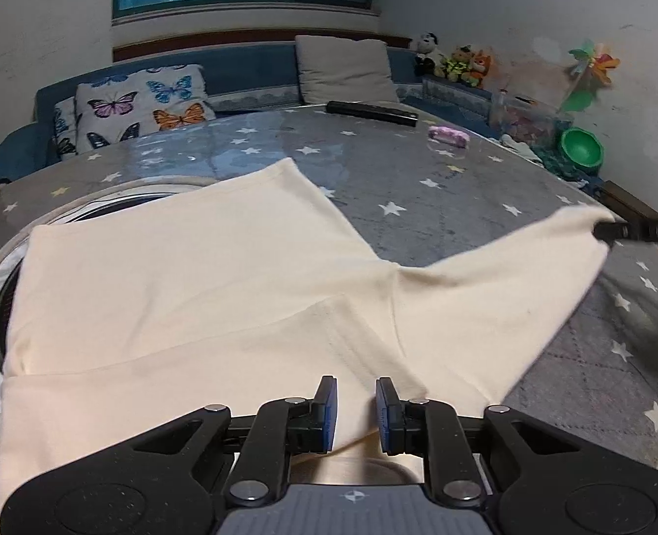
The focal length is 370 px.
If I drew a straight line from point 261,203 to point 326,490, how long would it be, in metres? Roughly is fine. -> 0.29
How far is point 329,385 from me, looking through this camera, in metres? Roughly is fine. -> 0.13
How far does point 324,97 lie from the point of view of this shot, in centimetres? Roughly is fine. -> 181
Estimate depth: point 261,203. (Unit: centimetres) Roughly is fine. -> 32
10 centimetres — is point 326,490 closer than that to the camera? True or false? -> True
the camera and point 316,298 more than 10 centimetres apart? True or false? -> True
